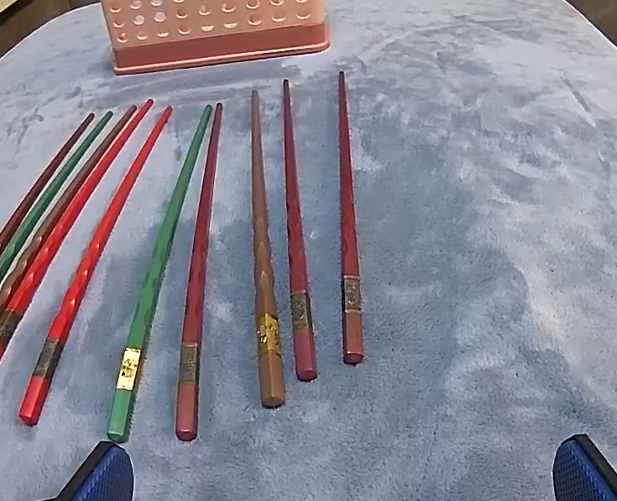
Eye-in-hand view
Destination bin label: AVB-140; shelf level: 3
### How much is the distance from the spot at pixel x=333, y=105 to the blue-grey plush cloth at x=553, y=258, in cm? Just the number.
17.6

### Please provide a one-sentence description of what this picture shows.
Several red, green and brown chopsticks with decorative metallic bands are laid out on a blue-grey plush cloth, with a pink perforated container behind them.

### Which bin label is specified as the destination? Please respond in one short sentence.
The destination bin label is AVB-140.

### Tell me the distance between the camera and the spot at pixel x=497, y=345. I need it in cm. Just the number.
19.0

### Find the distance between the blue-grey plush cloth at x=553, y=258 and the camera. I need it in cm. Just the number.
22.1

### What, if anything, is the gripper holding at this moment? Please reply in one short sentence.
The gripper is not holding anything.

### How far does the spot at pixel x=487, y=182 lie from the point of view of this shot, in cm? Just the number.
26.3

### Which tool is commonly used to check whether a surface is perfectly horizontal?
A spirit level

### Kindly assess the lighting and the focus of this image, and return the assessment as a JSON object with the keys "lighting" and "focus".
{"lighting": "adequate, with no deep shadows", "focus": "mostly clear, with slightly soft fine detail"}

